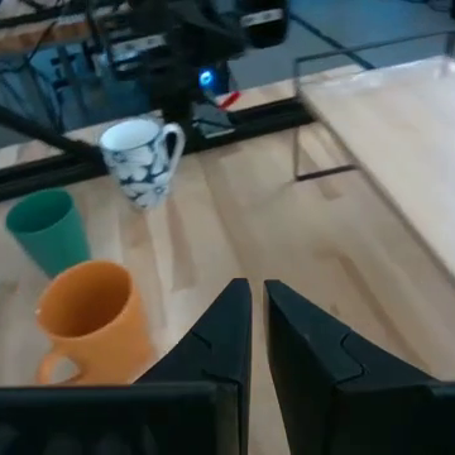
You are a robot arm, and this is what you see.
With the camera's leftward direction counted as positive, is the sideways correction the gripper needs to line up with the orange mug at (100, 336) negative or positive? Positive
For the longest reach from an image edge to the dark green cup at (53, 239), should the arm enter from the left or right edge? Right
With a gradient filter shading the lower part of the frame, which of the dark green cup at (53, 239) or the orange mug at (100, 336) receives heavier shading? The orange mug
